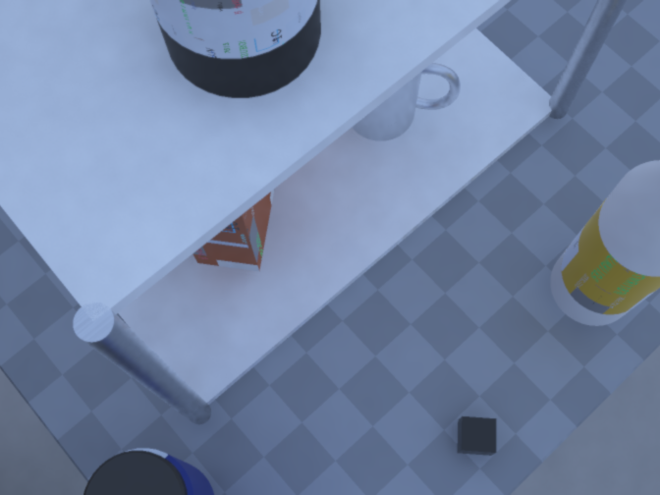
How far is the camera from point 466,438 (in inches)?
26.91

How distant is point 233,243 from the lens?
0.68m

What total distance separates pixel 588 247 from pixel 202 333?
0.34 metres

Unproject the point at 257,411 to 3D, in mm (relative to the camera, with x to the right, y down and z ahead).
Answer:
(-63, 143, 718)

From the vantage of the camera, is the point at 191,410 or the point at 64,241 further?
the point at 191,410

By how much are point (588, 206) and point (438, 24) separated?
1.221 ft

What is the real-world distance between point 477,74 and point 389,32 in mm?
369

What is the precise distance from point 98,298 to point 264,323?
1.067ft

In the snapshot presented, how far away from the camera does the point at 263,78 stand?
43.5 cm

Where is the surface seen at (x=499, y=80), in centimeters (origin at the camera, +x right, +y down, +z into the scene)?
(16.6, -16.5, 80.9)

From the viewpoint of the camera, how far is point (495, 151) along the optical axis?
30.86 inches

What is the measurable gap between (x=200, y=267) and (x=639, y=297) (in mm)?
376

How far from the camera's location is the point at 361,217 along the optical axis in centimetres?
76.4

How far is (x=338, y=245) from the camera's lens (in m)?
0.76

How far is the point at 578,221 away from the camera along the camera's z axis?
0.77 meters

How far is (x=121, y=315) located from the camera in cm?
73.6

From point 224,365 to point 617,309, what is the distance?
1.106 ft

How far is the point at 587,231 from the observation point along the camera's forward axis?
2.101 feet

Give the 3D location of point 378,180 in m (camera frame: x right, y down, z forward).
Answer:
(0.046, -0.063, 0.776)
